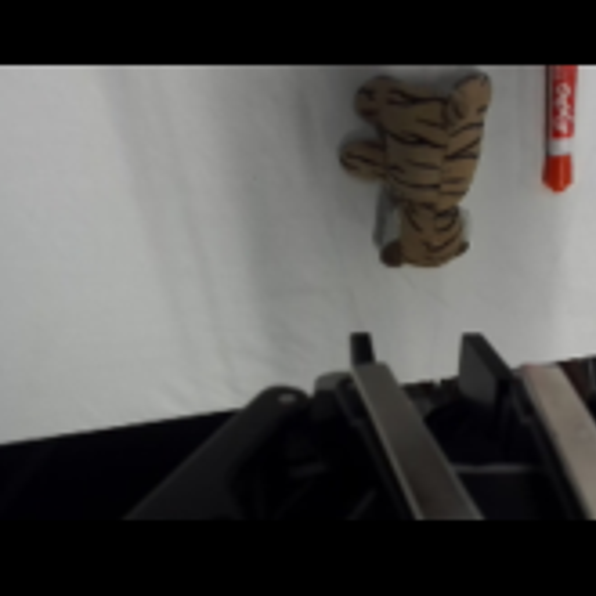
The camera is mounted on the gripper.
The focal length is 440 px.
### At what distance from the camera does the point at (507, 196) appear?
34.1 cm.

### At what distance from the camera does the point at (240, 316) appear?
39.6 cm.

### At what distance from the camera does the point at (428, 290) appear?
37.7 cm.

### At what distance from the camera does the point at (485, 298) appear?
37.7 cm.

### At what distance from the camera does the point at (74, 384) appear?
43.5 cm.

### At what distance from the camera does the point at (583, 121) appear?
31.6 cm.

